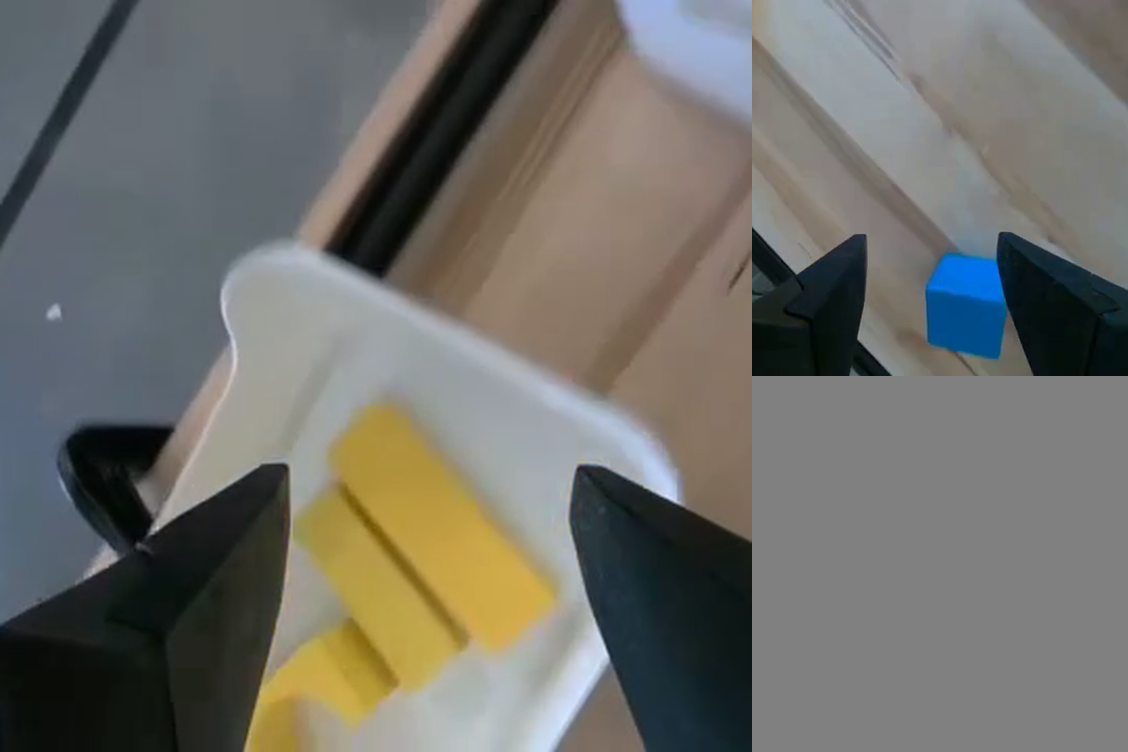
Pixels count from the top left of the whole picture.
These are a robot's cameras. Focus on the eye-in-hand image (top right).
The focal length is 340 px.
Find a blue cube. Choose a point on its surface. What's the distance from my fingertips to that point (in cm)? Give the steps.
Where the fingertips would meet: pixel (936, 246), depth ≈ 10.9 cm
Blue cube: pixel (965, 306), depth ≈ 13.3 cm
Forward = object depth - fingertip depth = 13.3 - 10.9 = 2.4 cm
Right of the fingertips ≈ 1.4 cm
Down from the fingertips ≈ 2.8 cm
Distance = √(forward² + right² + down²) = √(2.4² + 1.4² + 2.8²) = 3.9 cm
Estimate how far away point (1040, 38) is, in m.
0.12
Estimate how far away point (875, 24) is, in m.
0.14
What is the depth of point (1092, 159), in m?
0.13
